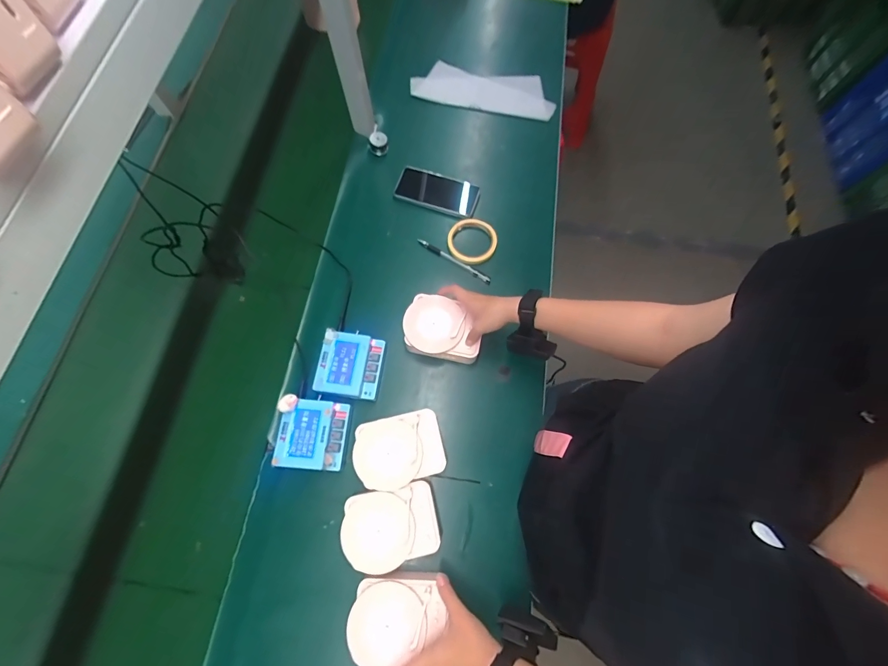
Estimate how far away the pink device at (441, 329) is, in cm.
63.5
